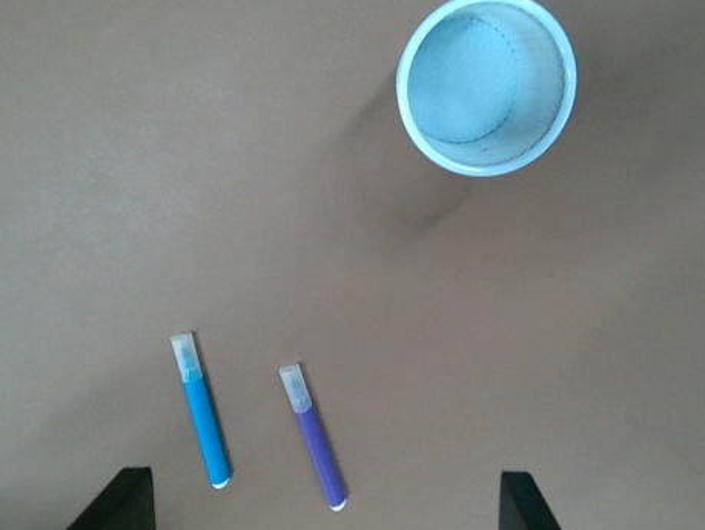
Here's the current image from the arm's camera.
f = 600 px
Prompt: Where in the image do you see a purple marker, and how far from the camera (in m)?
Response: (311, 435), 0.46 metres

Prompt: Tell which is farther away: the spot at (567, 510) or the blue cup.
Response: the spot at (567, 510)

